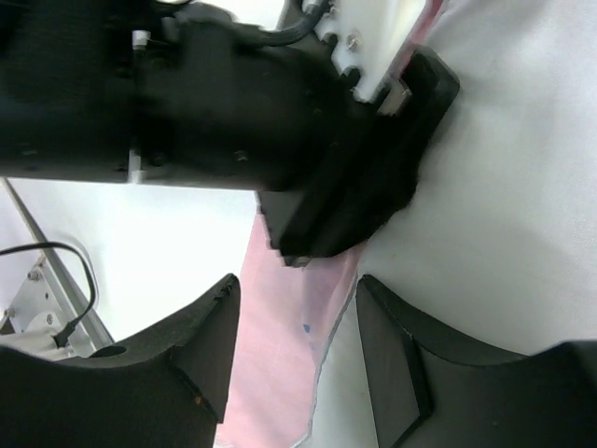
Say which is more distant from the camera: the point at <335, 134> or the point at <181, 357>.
point at <335, 134>
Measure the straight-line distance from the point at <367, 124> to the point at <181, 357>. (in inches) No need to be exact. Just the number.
3
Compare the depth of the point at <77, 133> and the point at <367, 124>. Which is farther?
point at <367, 124>
